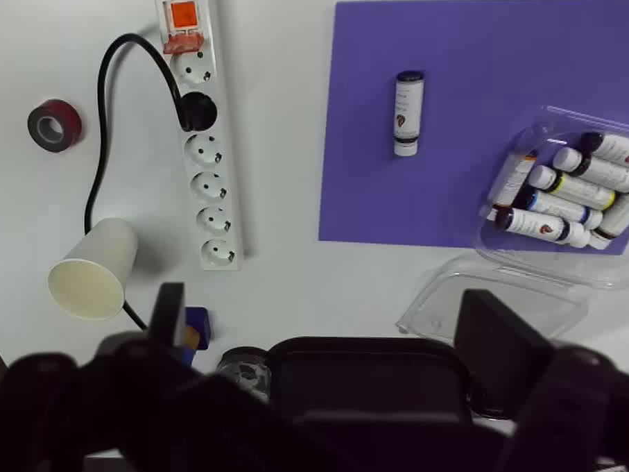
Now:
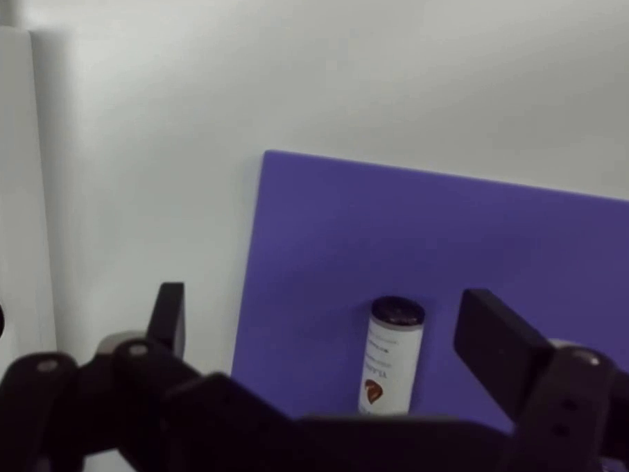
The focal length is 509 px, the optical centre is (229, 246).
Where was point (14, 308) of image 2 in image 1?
[220, 106]
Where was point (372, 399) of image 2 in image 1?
[400, 124]
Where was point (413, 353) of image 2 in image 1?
[419, 95]
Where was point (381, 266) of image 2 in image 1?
[400, 54]
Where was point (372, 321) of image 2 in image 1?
[397, 84]
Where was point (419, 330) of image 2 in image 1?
[421, 82]
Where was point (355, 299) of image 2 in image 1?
[388, 75]
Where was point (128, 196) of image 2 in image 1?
[266, 39]
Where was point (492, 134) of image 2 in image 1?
out of view
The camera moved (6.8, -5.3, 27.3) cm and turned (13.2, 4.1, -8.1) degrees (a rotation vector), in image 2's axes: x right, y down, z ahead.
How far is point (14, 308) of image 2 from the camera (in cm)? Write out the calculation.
Match in image 1: (220, 106)
Lens distortion: small
Corrected for the turn = (220, 106) rotated by (-13.2, -4.1, 8.1) degrees = (195, 224)
Shift in x = 195 − 14 = 181 px
Pixels from centre = 195 − 229 = -34 px
Depth = (focal length × move right − pixels from centre × move ahead) / shift = (509 × 6.8 − (-34) × 27.3) / 181 = (3461.2 − (-928.2)) / 181 = 4389.4 / 181 = 24.3 cm
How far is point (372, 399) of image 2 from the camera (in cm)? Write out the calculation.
Match in image 1: (400, 124)
Lens distortion: small
Corrected for the turn = (400, 124) rotated by (-13.2, -4.1, 8.1) degrees = (364, 266)
Shift in y = 266 − 399 = -133 px
Pixels from centre = 266 − 246 = 20 px
Depth = (focal length × move down − pixels from centre × move ahead) / shift = (509 × (-5.3) − 20 × 27.3) / (-133) = (-2697.7 − 546) / (-133) = -3243.7 / (-133) = 24.4 cm
